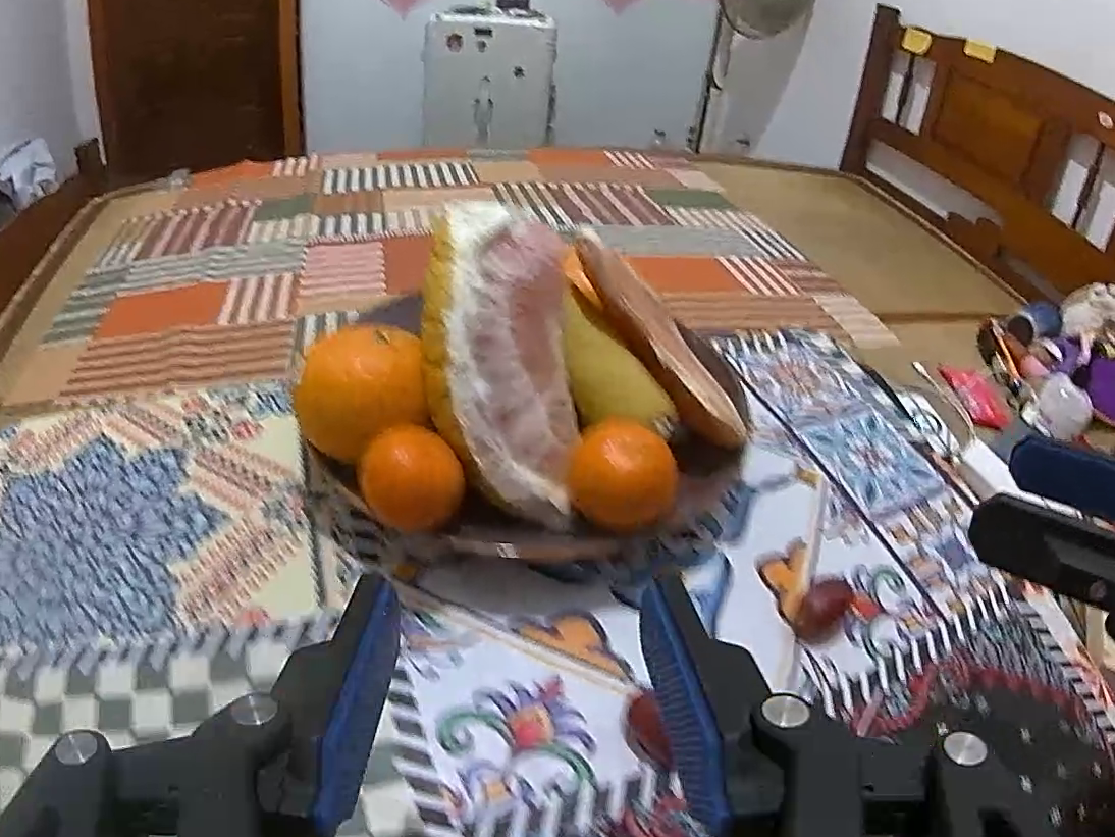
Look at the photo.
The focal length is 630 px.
Question: Which direction in the image, down or up, should the dark red fruit near (x=830, y=595) be moved toward the big pomelo wedge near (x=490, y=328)?
Answer: Up

Question: Which direction, right or left, would a robot push the big pomelo wedge to get it to the dark red fruit near (x=830, y=595)?
Answer: Right

